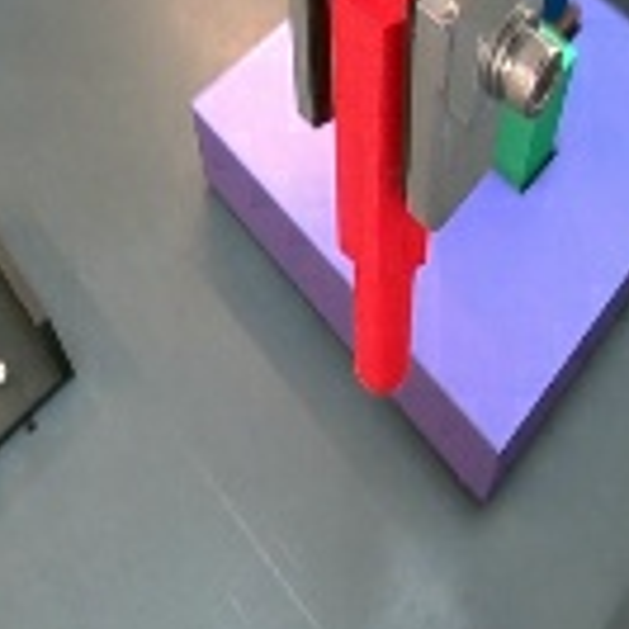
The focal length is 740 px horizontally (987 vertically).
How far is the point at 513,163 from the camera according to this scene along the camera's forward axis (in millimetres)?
390

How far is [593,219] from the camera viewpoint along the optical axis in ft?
1.28

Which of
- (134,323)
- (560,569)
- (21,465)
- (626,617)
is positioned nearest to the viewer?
(626,617)

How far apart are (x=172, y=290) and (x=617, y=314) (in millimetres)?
262

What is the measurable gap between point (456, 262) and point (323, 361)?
0.293 ft

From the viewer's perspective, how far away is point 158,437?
407mm

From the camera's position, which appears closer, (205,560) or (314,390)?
(205,560)

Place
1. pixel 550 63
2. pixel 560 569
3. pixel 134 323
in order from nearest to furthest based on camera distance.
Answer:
1. pixel 550 63
2. pixel 560 569
3. pixel 134 323

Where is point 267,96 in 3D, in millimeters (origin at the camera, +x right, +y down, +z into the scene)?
(-27, -96, 430)

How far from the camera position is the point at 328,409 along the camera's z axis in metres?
0.41

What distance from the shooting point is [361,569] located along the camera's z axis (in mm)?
375

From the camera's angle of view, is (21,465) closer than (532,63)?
No

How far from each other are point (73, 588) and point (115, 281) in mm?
138

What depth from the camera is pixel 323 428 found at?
1.333 feet

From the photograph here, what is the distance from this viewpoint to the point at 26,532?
0.39 m

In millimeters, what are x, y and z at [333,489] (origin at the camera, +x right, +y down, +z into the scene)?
(10, 69, 392)

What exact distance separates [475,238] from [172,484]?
187 mm

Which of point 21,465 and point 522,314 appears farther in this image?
point 21,465

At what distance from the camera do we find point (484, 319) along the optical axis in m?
0.37

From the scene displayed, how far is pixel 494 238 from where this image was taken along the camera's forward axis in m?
0.39

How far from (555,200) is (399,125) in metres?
0.28

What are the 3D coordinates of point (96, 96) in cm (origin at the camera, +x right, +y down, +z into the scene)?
(-14.9, -11.2, 50.9)

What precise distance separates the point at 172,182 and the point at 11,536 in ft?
0.61
